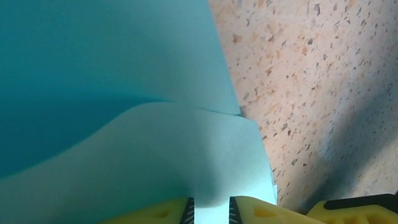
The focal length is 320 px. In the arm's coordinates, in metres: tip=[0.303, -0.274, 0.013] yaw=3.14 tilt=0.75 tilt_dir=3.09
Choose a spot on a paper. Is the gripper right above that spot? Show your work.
Paper: pixel (84, 54)
Going straight down, the gripper lands at: (203, 204)
Offset right in the image ≈ -0.025 m
Offset up in the image ≈ 0.054 m
Image right, in the arm's axes = (cos(yaw), sin(yaw)) = (cos(3.14), sin(3.14)) = (-1.000, 0.002)
Image up, in the arm's axes = (-sin(yaw), cos(yaw)) = (-0.002, -1.000)
Move = offset right · image right + offset up · image up = -0.025 · (-1.000, 0.002) + 0.054 · (-0.002, -1.000) = (0.025, -0.054) m
New position = tip + move = (0.303, -0.274) + (0.025, -0.054) = (0.328, -0.328) m
Length of the move = √(0.025² + (-0.054)²) = 0.060 m
Lined up (within 0.02 m)? 0.060 ≥ 0.02, so no
